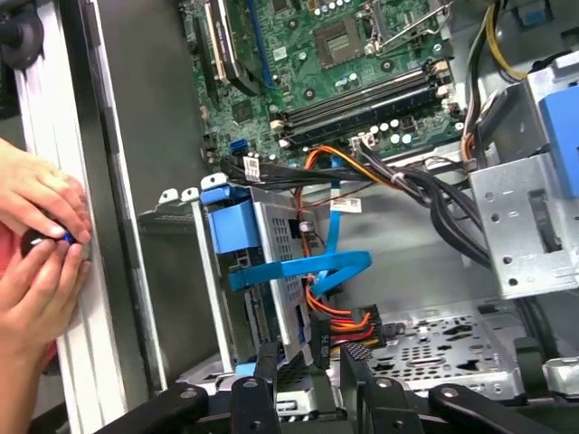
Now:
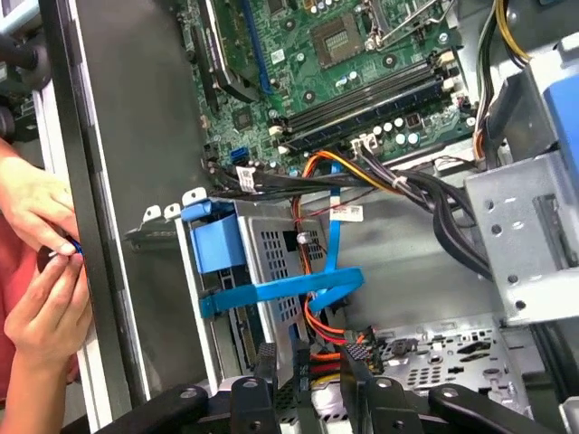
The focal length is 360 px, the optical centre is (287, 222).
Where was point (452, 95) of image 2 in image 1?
[444, 101]
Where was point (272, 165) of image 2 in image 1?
[271, 157]
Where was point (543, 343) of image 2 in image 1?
[526, 316]
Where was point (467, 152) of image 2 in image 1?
[454, 154]
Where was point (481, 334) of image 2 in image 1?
[462, 319]
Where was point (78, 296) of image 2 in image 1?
[64, 282]
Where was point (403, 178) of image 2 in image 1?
[401, 174]
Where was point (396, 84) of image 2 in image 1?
[393, 88]
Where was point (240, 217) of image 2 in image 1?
[256, 202]
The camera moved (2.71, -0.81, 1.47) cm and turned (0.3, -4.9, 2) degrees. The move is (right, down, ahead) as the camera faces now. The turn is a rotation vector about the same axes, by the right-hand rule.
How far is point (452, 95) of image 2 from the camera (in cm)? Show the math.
Match in image 1: (444, 101)
Lens distortion: small
With the camera's turn undone = (444, 101) rotated by (-0.3, 4.9, -2) degrees = (477, 92)
Shift in x = 477 − 452 = 25 px
Pixels from centre = 477 − 287 = 190 px
Depth = (focal length × move right − pixels from centre × move ahead) ÷ shift = (360 × 2.71 − 190 × 1.47) ÷ 25 = (975.6 − 279.3) ÷ 25 = 696.3 ÷ 25 = 27.9 cm
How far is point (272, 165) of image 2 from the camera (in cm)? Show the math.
Match in image 1: (271, 157)
Lens distortion: small
With the camera's turn undone = (271, 157) rotated by (-0.3, 4.9, -2) degrees = (300, 159)
Shift in x = 300 − 272 = 28 px
Pixels from centre = 300 − 287 = 13 px
Depth = (focal length × move right − pixels from centre × move ahead) ÷ shift = (360 × 2.71 − 13 × 1.47) ÷ 28 = (975.6 − 19.11) ÷ 28 = 956.49 ÷ 28 = 34.2 cm
